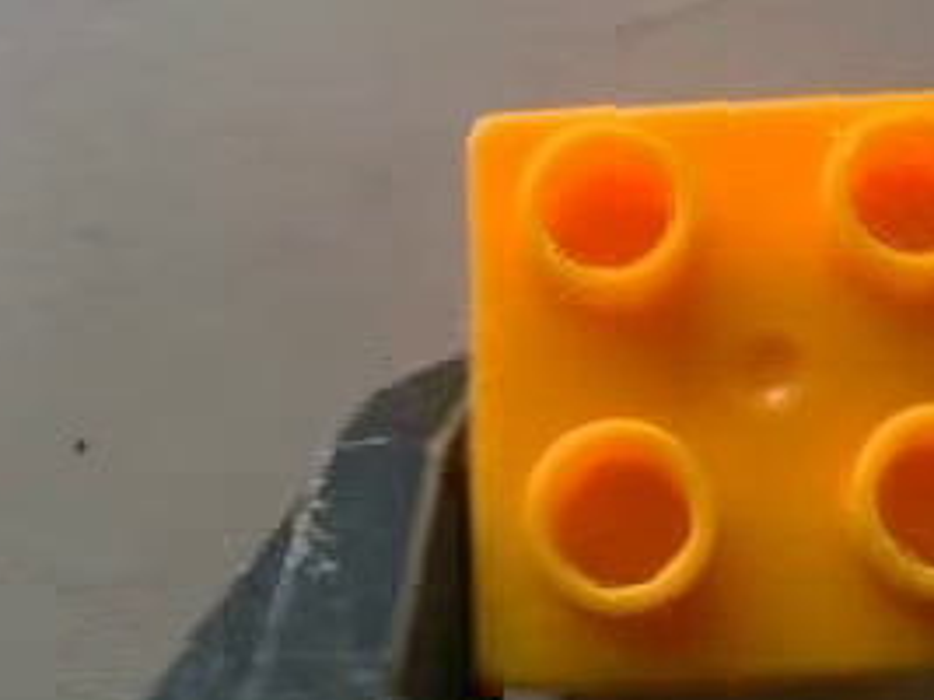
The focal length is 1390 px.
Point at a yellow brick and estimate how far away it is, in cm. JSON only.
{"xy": [764, 383], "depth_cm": 7.9}
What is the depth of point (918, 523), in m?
0.077
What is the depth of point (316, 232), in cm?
11.7
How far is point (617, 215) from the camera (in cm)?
8.3
